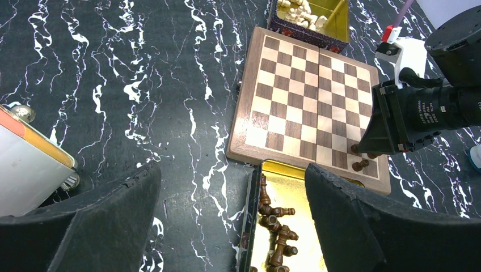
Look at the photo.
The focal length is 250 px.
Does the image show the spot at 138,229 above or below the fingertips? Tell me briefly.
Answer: The spot at 138,229 appears below the fingertips in the image.
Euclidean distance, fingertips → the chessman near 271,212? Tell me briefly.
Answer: roughly 9.1 inches
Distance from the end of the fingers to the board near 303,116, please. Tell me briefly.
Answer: Distance is 12.3 inches.
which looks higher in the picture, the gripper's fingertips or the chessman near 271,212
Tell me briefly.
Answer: In the picture, the gripper's fingertips appear higher than the chessman near 271,212.
